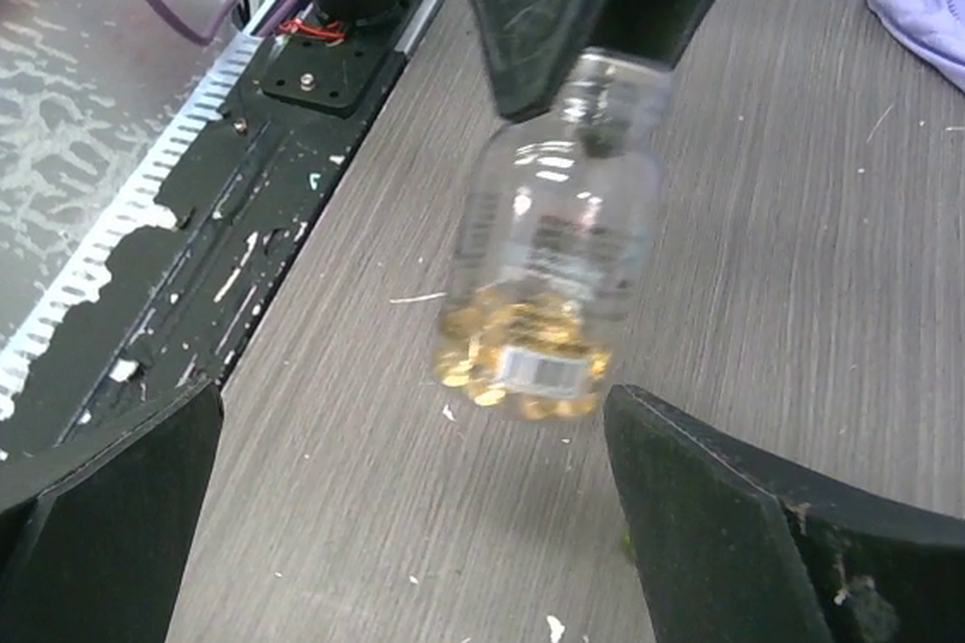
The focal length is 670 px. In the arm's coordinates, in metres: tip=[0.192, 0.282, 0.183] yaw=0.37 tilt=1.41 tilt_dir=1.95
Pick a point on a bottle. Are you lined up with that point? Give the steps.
Bottle: pixel (562, 207)
Where the gripper would land if lowered straight down: (428, 558)
Error right in the picture ≈ 0.037 m
Error up in the picture ≈ 0.046 m
Picture right, in the arm's axes = (cos(yaw), sin(yaw)) = (cos(0.37), sin(0.37)) = (0.932, 0.362)
Picture up, in the arm's axes = (-sin(yaw), cos(yaw)) = (-0.362, 0.932)
Move = error right × picture right + error up × picture up = 0.037 × (0.932, 0.362) + 0.046 × (-0.362, 0.932) = (0.018, 0.056) m
Target = tip + move = (0.192, 0.282) + (0.018, 0.056) = (0.210, 0.338) m
Distance to move = √(0.018² + 0.056²) = 0.059 m
Lined up (within 0.02 m)? 0.059 ≥ 0.02, so no
